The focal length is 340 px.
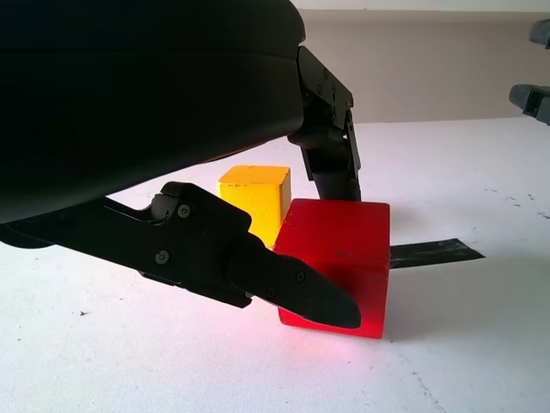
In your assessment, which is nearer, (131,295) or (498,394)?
(498,394)

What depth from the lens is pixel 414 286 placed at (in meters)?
0.203

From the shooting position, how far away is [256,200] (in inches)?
9.35

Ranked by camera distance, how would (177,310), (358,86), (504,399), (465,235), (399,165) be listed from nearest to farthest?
(504,399), (177,310), (465,235), (399,165), (358,86)

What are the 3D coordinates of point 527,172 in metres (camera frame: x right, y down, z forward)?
(0.300, -0.037, 0.396)

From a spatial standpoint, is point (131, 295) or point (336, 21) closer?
point (131, 295)

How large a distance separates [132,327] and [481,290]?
199 millimetres

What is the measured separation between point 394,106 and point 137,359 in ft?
2.031

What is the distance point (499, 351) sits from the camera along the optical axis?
0.159 metres

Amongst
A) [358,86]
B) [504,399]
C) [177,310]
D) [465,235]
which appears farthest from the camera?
[358,86]

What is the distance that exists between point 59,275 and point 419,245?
248 millimetres

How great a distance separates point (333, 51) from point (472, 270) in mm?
478

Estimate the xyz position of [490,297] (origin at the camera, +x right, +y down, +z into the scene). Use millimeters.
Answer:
(124, 54, 192)

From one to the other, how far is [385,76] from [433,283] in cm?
50.6

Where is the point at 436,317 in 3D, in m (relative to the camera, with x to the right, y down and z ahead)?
(0.088, 0.061, 0.180)

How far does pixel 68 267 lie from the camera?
226 mm

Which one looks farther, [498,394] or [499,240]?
[499,240]

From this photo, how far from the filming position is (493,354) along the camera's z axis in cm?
15.7

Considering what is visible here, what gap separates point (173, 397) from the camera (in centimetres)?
14.2

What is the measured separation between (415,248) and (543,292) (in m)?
0.076

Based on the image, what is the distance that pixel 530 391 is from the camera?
140 mm

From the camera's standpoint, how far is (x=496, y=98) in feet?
2.201

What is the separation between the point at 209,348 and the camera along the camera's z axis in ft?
0.541
